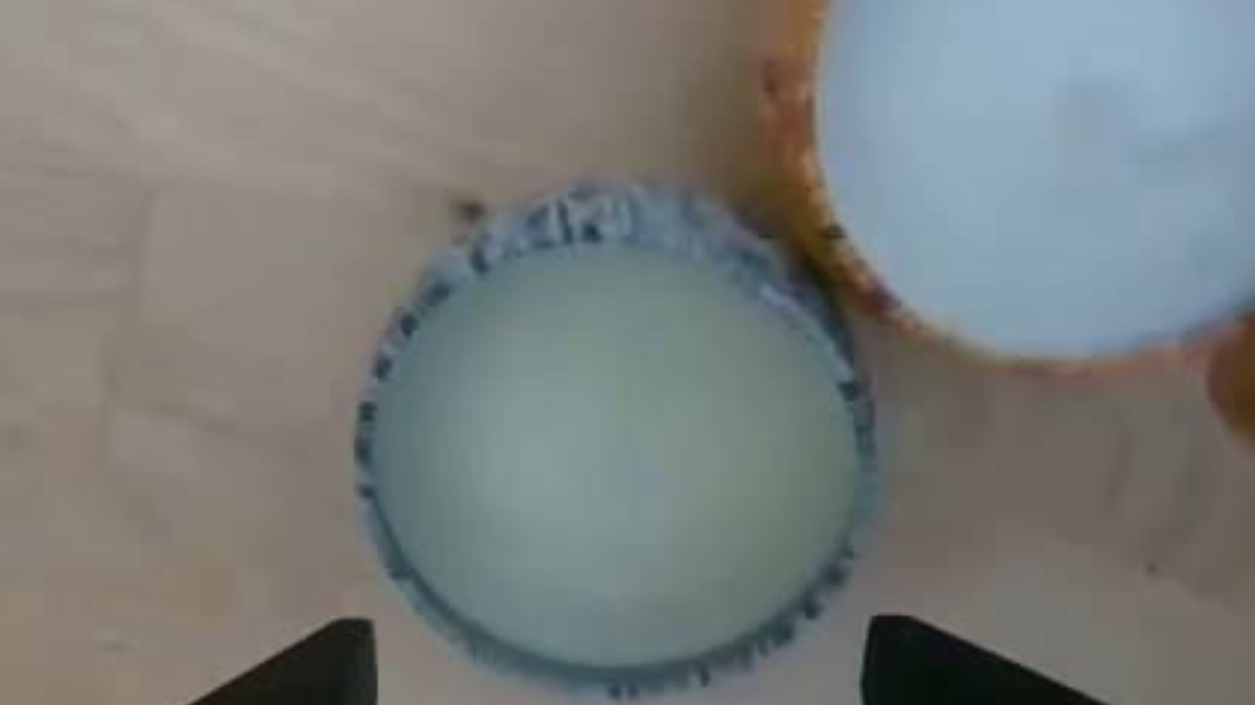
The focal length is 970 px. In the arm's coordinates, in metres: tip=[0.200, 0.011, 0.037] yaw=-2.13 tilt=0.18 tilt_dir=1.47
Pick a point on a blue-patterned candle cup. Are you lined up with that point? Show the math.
Blue-patterned candle cup: at (617, 438)
Going straight down, the gripper lands at: (625, 593)
Error right in the picture ≈ -0.002 m
Error up in the picture ≈ 0.021 m
Picture right, in the arm's axes = (cos(yaw), sin(yaw)) = (cos(-2.13), sin(-2.13)) = (-0.531, -0.848)
Picture up, in the arm's axes = (-sin(yaw), cos(yaw)) = (0.848, -0.531)
Move = error right × picture right + error up × picture up = -0.002 × (-0.531, -0.848) + 0.021 × (0.848, -0.531) = (0.019, -0.009) m
New position = tip + move = (0.200, 0.011) + (0.019, -0.009) = (0.219, 0.002) m
Distance to move = √(0.019² + (-0.009)²) = 0.021 m
Lined up (within 0.02 m)? 0.021 ≥ 0.02, so no
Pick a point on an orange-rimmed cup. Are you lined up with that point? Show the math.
Orange-rimmed cup: at (1116, 132)
Going straight down, the gripper lands at: (625, 593)
Error right in the picture ≈ 0.045 m
Error up in the picture ≈ 0.055 m
Picture right, in the arm's axes = (cos(yaw), sin(yaw)) = (cos(-2.13), sin(-2.13)) = (-0.531, -0.848)
Picture up, in the arm's axes = (-sin(yaw), cos(yaw)) = (0.848, -0.531)
Move = error right × picture right + error up × picture up = 0.045 × (-0.531, -0.848) + 0.055 × (0.848, -0.531) = (0.023, -0.067) m
New position = tip + move = (0.200, 0.011) + (0.023, -0.067) = (0.223, -0.056) m
Distance to move = √(0.023² + (-0.067)²) = 0.071 m
Lined up (within 0.02 m)? 0.071 ≥ 0.02, so no
